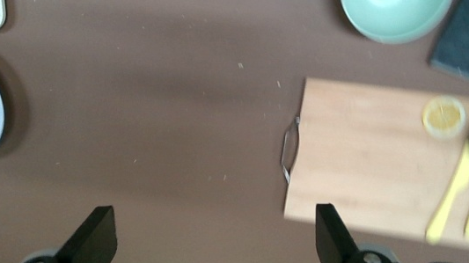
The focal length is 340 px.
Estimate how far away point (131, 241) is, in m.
0.625
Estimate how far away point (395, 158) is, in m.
0.520
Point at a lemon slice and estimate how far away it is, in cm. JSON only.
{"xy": [444, 113], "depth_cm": 49.2}
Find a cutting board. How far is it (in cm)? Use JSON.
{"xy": [369, 159], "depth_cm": 52.5}
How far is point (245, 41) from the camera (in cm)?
50.9
